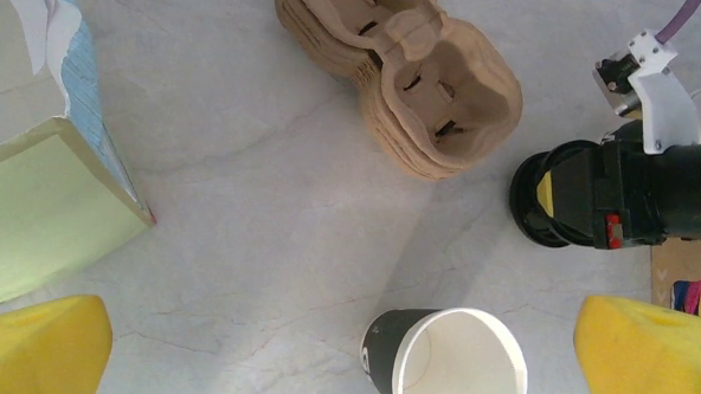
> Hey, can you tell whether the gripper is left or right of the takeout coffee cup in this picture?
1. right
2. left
2
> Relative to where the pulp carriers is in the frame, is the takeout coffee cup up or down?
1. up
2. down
2
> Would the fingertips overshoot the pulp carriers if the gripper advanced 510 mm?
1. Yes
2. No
1
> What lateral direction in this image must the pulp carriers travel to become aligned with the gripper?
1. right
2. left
2
